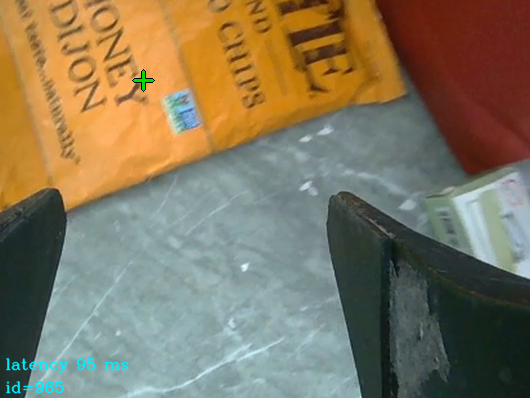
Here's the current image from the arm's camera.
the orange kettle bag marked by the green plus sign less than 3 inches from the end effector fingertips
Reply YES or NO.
NO
